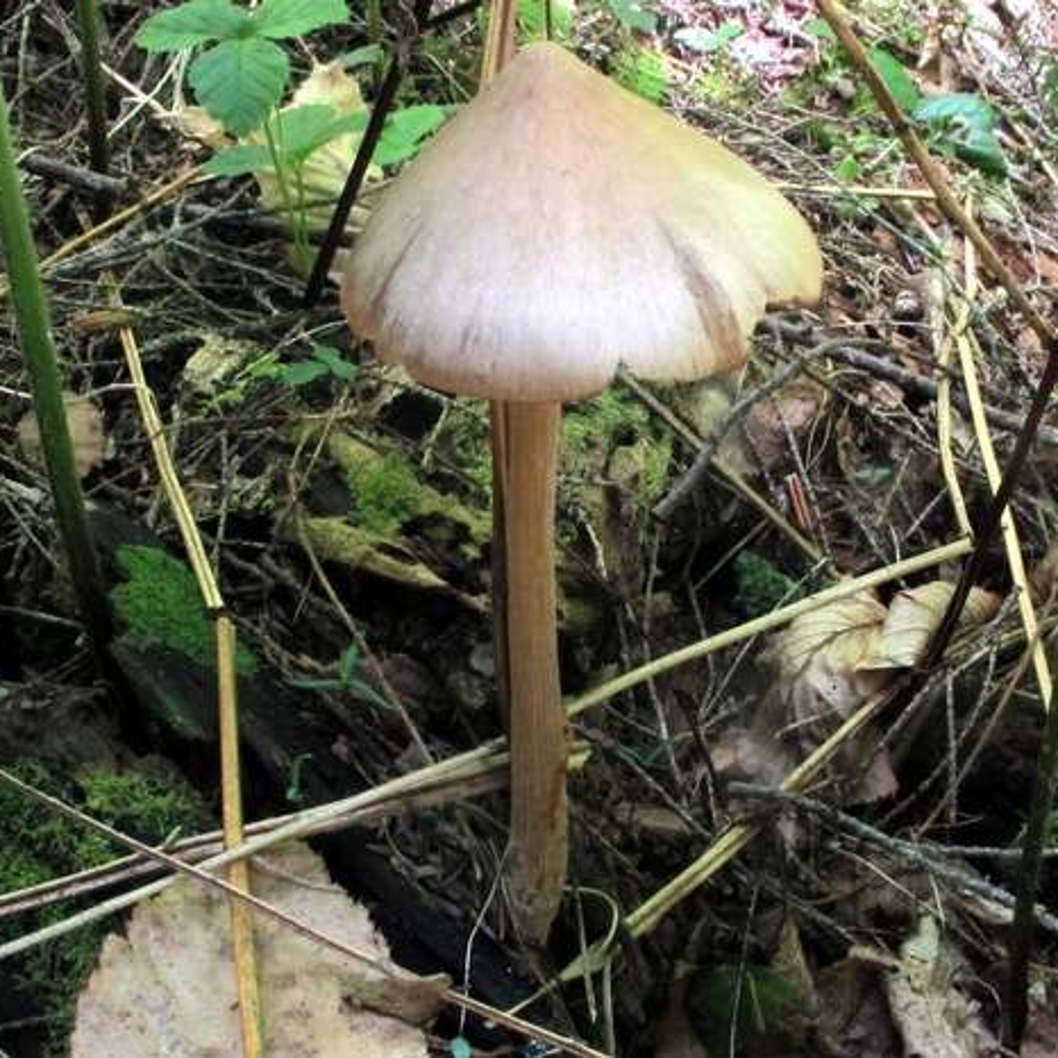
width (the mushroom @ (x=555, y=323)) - 2.3 inches.
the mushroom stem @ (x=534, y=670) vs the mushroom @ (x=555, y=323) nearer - The mushroom.
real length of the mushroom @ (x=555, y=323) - 4.3 inches.
